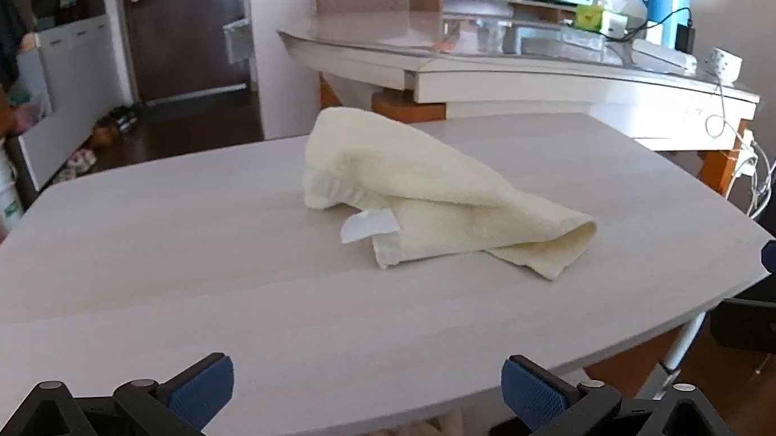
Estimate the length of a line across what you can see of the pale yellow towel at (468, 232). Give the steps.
Actual size ≈ 20.5 cm
Edge pixels: (305, 150), (557, 277)
Size in the image = √((557 − 305)² + (277 − 150)²) = 282 px
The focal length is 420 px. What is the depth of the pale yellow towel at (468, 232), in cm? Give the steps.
Distance = focal length × actual size / size in the image = 420 × 20.5 / 282 = 30.5 cm
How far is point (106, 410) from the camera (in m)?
0.081
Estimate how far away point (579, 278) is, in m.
0.269
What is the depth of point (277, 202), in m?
0.365
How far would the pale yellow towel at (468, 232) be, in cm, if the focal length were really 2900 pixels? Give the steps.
Distance = focal length × actual size / size in the image = 2900 × 20.5 / 282 = 210.8 cm
